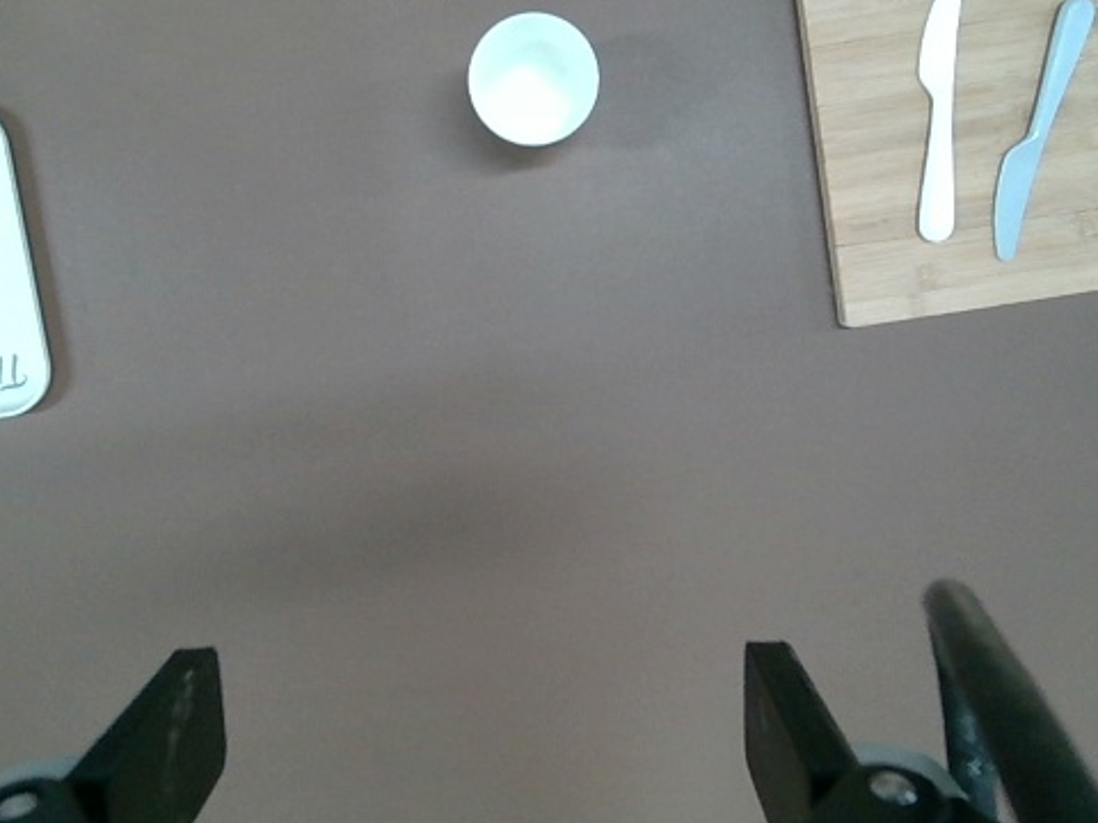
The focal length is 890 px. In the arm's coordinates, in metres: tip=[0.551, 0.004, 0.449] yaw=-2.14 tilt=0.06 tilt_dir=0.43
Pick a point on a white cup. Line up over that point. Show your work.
White cup: pixel (531, 67)
Going straight down, the gripper lands at: (552, 366)
Error right in the picture ≈ -0.008 m
Error up in the picture ≈ 0.193 m
Picture right, in the arm's axes = (cos(yaw), sin(yaw)) = (cos(-2.14), sin(-2.14)) = (-0.539, -0.842)
Picture up, in the arm's axes = (-sin(yaw), cos(yaw)) = (0.842, -0.539)
Move = error right · picture right + error up · picture up = -0.008 · (-0.539, -0.842) + 0.193 · (0.842, -0.539) = (0.167, -0.097) m
Goal = tip + move = (0.551, 0.004) + (0.167, -0.097) = (0.718, -0.093) m
Length of the move = √(0.167² + (-0.097)²) = 0.193 m
Lined up already (within 0.02 m)? 0.193 ≥ 0.02, so no
